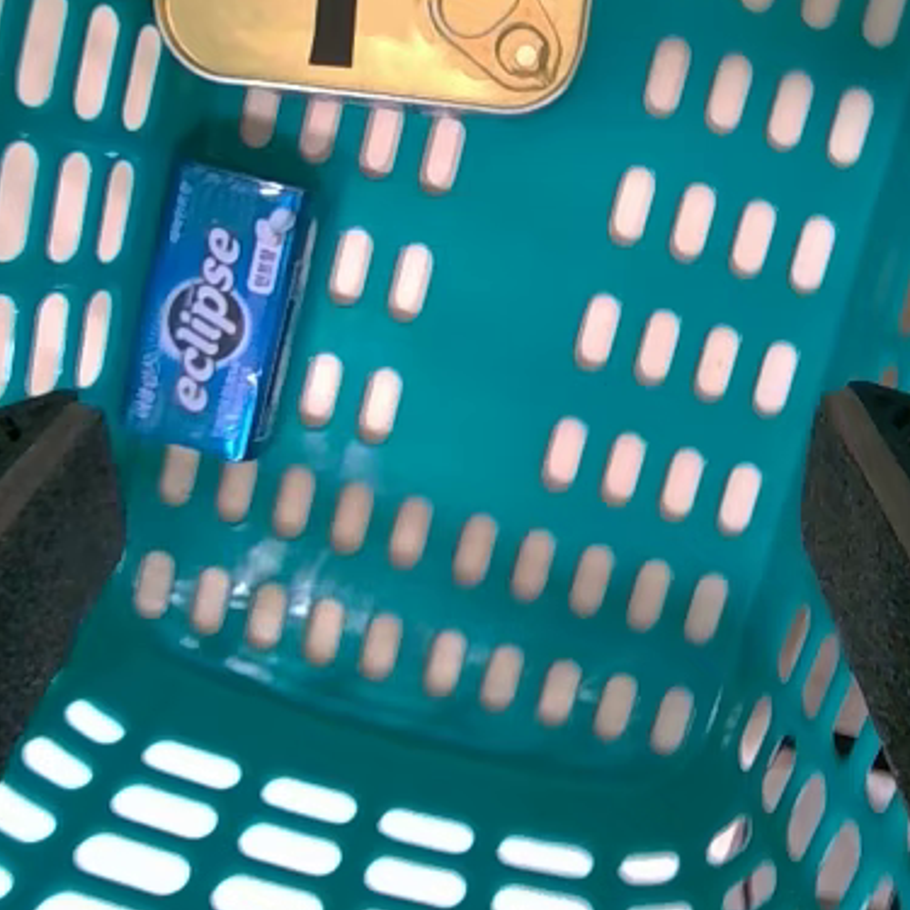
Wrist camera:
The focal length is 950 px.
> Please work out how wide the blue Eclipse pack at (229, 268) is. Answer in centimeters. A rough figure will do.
I'd say 4 cm.
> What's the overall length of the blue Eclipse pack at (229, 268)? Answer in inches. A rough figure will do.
close to 3 in
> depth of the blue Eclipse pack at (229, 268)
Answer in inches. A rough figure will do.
Depth: 10 in.
